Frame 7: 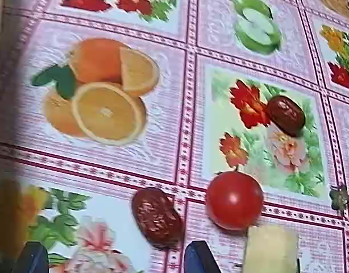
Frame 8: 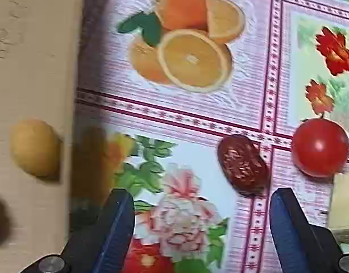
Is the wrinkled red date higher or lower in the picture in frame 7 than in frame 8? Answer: Lower
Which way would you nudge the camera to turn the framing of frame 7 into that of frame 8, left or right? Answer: Left
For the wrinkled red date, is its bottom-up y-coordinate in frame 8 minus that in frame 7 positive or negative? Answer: Positive
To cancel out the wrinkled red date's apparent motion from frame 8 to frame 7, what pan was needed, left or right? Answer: Left
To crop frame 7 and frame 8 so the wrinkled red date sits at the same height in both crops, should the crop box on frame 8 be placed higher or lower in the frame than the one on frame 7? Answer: Higher
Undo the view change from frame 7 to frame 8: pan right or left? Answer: Right
